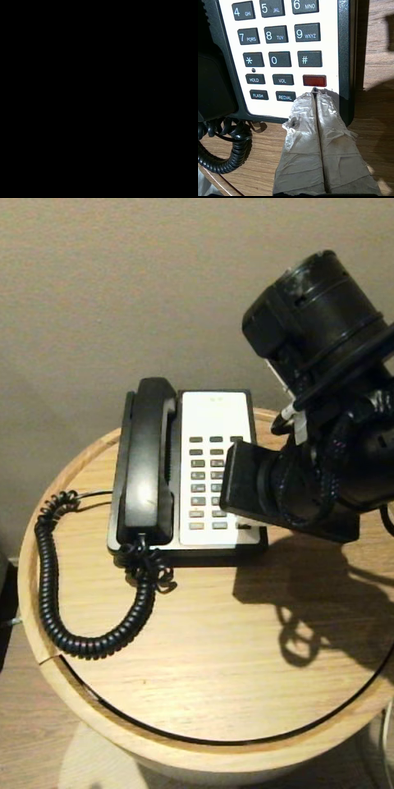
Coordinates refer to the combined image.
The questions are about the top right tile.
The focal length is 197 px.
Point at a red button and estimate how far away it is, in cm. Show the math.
Position in the image: (314, 80)
Edges: (303, 80), (326, 81)
Apparent size = sqrt((326 - 303)^2 + (81 - 80)^2) = 23 px
Physical size: about 1.4 cm
Distance from the camera = focal length * physical size / apparent size = 197 * 1.4 / 23 = 12.0 cm
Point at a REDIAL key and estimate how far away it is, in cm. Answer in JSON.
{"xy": [285, 97], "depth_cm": 13.4}
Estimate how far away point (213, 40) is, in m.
0.133
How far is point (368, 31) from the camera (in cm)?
12.8
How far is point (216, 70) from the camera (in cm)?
13.7
